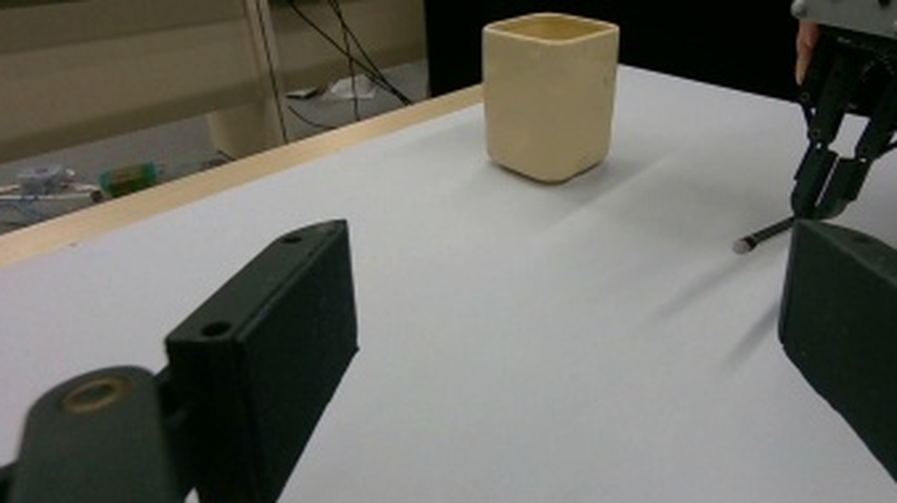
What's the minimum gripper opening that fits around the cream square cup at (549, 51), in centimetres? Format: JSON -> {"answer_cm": 9.8}
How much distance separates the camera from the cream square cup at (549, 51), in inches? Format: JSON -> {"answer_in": 15.7}
